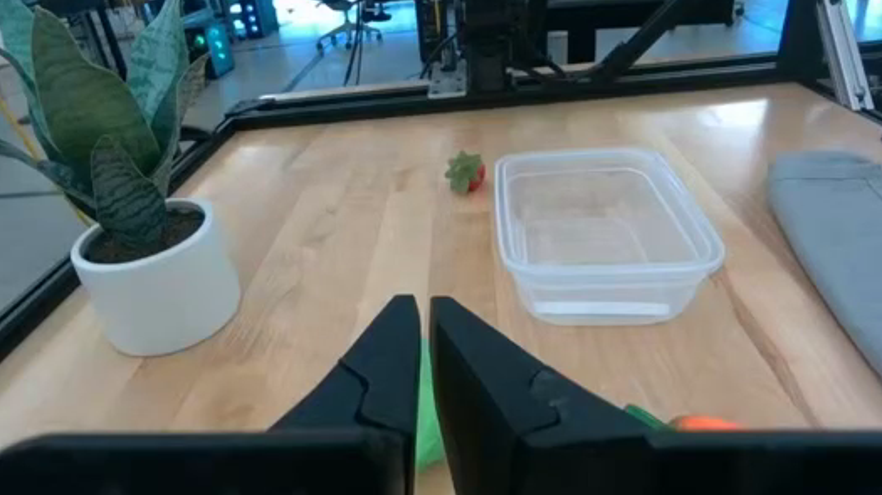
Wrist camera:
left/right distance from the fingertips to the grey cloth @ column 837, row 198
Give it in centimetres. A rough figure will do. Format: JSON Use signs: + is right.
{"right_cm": 32}
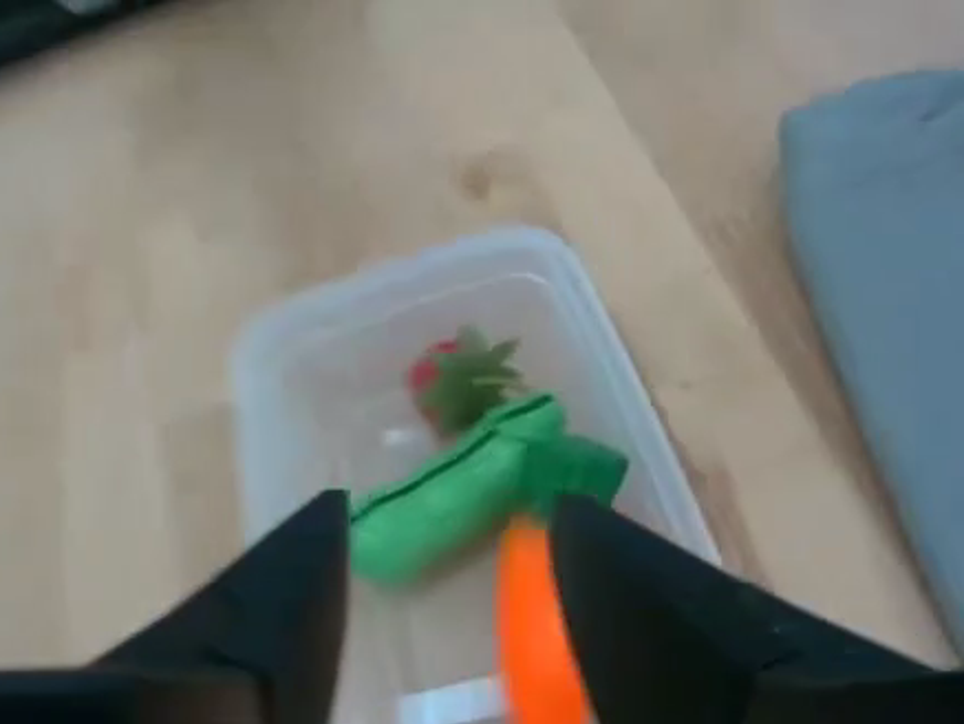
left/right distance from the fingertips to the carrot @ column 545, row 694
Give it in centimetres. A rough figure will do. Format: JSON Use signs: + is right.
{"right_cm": 3}
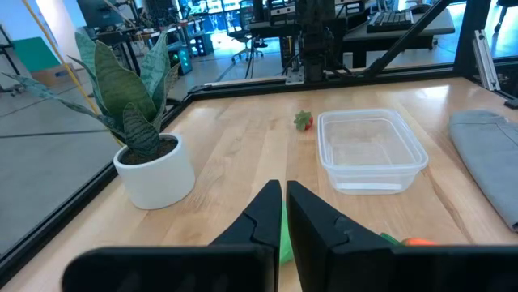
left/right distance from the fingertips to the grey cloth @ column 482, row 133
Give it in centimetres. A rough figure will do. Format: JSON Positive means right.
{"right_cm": 32}
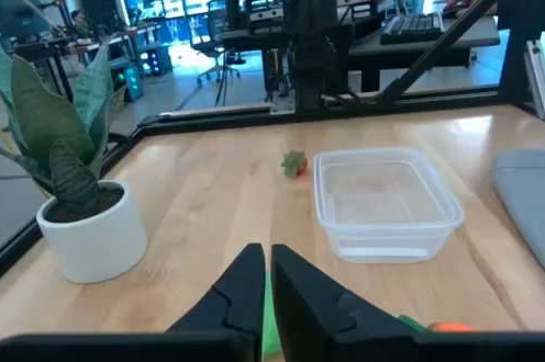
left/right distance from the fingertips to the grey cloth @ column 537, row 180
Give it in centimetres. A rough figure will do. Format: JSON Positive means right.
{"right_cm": 32}
